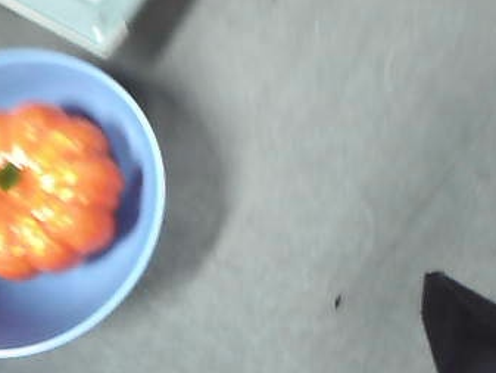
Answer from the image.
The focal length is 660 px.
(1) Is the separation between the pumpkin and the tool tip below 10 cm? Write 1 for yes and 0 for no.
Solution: 0
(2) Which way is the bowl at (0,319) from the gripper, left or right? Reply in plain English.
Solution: To bring the tool in line with the bowl, nudge it left.
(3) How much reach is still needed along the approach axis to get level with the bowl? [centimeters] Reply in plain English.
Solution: Ignoring sideways offset, the bowl is ahead of the fingertips along the gripper's axis by 14.3 cm.
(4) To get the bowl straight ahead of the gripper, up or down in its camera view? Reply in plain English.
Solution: Judging by the wrist camera, the tool tip reaches alignment with the bowl by moving down.
